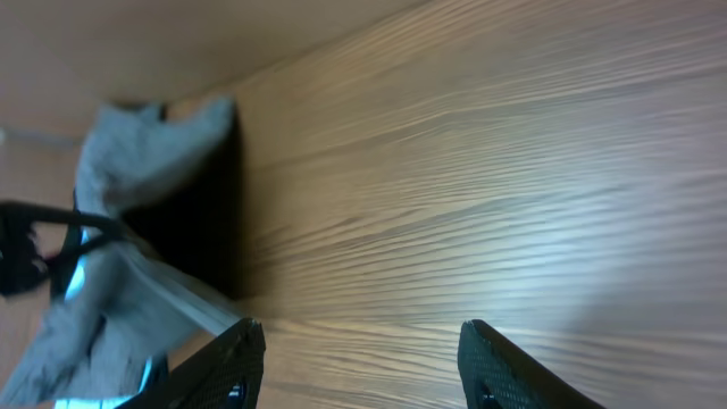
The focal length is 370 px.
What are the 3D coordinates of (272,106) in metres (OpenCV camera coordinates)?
(-0.131, -0.144, 0.548)

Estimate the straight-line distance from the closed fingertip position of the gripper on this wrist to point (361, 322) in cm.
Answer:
32.7

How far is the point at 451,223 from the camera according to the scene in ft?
1.24

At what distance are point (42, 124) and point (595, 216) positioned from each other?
975 millimetres

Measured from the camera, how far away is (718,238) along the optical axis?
0.27 metres

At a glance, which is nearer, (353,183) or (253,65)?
(353,183)

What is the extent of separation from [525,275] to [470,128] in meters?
0.16

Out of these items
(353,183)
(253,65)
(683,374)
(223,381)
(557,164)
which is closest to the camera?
(223,381)

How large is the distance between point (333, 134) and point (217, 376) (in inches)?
16.88

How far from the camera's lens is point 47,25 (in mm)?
453

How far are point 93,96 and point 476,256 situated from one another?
69.1 cm

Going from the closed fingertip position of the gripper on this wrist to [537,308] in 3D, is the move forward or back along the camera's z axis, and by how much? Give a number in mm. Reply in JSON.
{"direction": "forward", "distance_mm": 230}

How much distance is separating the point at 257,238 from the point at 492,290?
1.037ft

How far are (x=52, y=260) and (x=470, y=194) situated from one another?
0.37 m

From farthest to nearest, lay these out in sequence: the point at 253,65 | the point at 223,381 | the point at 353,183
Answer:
the point at 253,65
the point at 353,183
the point at 223,381

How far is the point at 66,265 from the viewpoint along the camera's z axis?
0.30 meters

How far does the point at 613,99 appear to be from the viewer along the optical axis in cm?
32.5

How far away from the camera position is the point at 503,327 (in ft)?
1.10

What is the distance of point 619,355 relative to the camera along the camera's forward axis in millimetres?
290

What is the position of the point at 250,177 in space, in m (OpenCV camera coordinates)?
(-0.161, -0.037, 0.541)

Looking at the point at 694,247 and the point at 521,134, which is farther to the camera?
the point at 521,134

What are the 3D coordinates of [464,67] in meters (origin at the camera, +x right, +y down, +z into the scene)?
(0.114, -0.149, 0.404)

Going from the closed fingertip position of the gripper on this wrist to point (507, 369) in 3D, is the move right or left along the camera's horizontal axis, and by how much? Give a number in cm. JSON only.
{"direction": "right", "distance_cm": 2.7}

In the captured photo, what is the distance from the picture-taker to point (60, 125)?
761 mm

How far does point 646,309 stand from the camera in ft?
0.94

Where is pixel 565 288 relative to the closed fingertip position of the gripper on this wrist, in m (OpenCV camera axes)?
(0.177, 0.039, 0.222)

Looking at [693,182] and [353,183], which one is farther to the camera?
[353,183]
